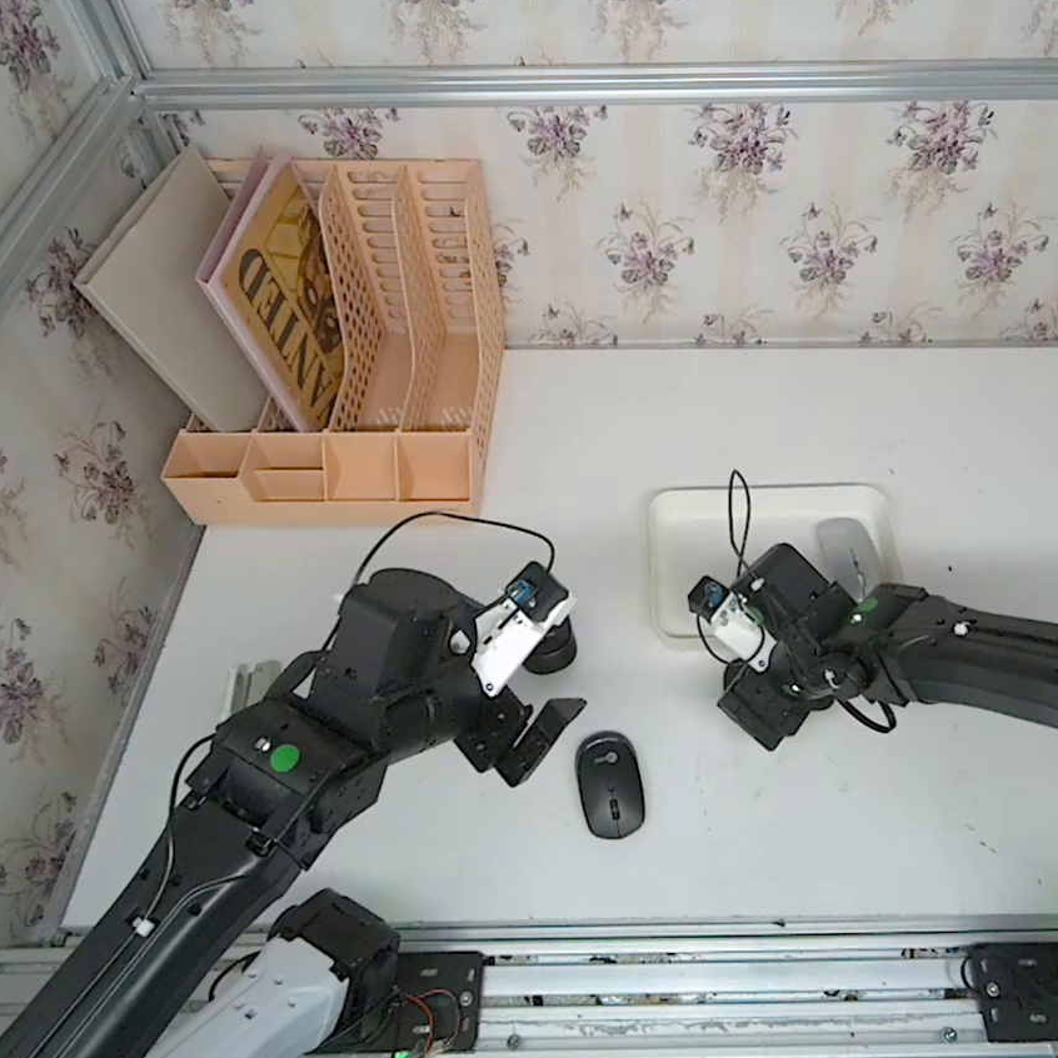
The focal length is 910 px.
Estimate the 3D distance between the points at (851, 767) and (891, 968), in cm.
16.7
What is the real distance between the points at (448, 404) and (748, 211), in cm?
45.0
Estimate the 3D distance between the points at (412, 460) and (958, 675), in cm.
67.5
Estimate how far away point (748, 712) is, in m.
0.817
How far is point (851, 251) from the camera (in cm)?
117.5
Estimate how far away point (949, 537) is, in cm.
104.4
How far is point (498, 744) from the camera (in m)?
0.642
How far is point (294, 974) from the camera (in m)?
0.610
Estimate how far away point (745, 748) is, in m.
0.814
